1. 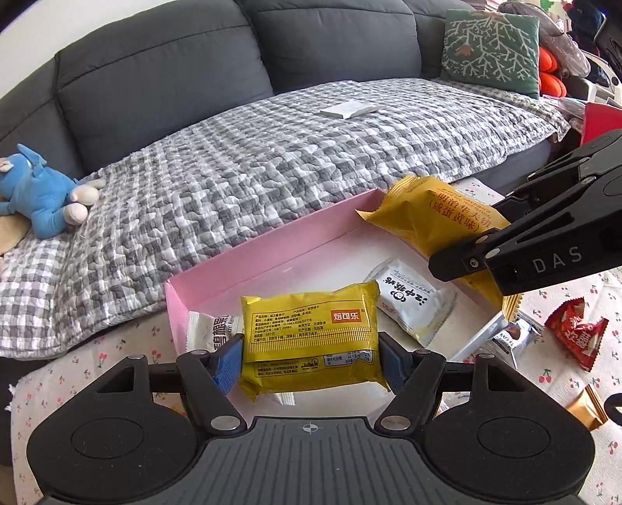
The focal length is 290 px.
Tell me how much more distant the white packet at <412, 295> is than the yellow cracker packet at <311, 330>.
About 10.2 cm.

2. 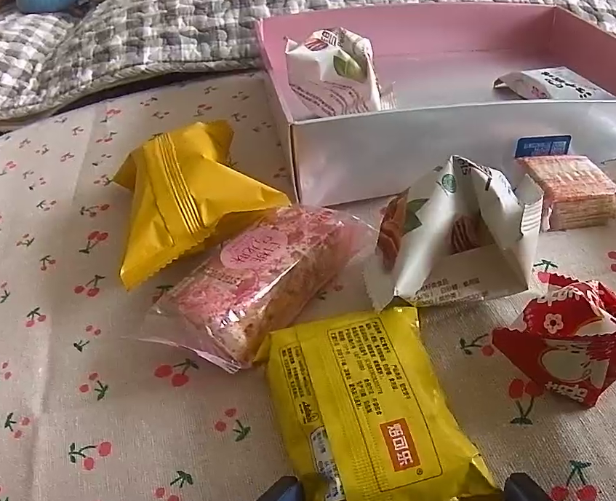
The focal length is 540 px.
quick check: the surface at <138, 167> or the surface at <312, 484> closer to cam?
The surface at <312, 484> is nearer the lens.

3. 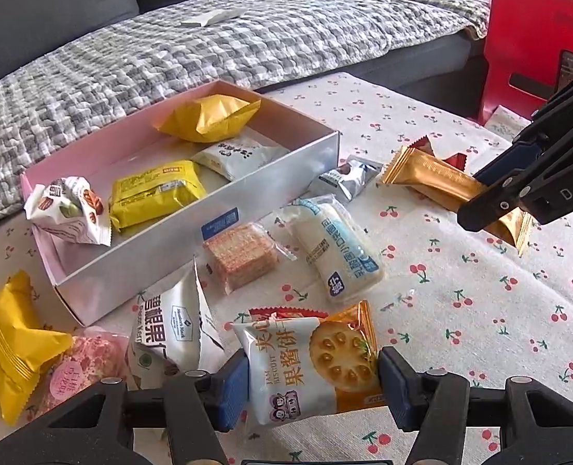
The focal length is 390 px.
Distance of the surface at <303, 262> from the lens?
That's 27.3 cm.

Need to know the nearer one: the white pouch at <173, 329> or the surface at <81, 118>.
The closer one is the white pouch at <173, 329>.

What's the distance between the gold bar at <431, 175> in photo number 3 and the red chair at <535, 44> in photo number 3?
It comes to 51.6 cm.

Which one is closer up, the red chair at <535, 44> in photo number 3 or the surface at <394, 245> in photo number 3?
It looks like the surface at <394, 245> in photo number 3 is nearer.

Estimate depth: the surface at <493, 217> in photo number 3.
It's about 18.9 cm away.

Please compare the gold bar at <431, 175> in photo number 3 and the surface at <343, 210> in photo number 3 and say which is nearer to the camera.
The gold bar at <431, 175> in photo number 3 is closer.

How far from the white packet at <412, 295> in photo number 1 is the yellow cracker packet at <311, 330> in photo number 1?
That's roughly 13.3 cm.

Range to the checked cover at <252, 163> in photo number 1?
The camera is 35.7 cm from the checked cover at <252, 163> in photo number 1.

